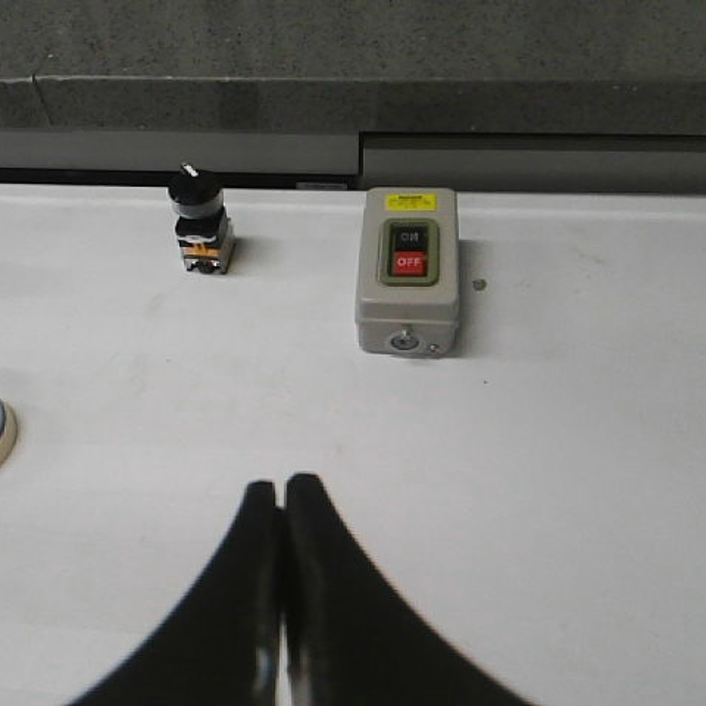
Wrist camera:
How wide is the grey switch box from the gripper's point of view?
5.7 centimetres
how long is the thing, the grey switch box
10.7 centimetres
